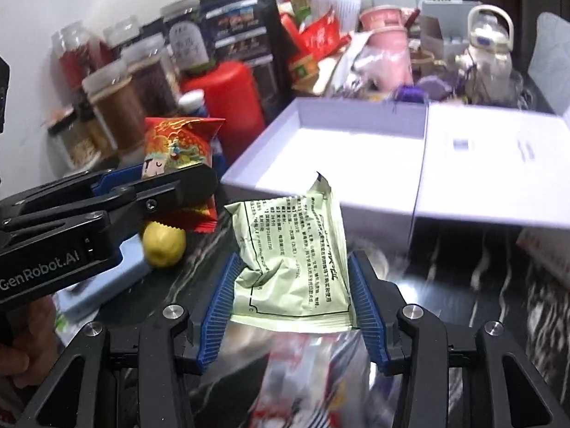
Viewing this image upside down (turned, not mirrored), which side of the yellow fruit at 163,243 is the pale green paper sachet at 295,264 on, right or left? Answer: left
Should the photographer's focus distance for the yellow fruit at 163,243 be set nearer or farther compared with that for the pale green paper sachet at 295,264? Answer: farther
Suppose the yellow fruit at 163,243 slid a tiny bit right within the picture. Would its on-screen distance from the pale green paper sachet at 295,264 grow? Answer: no
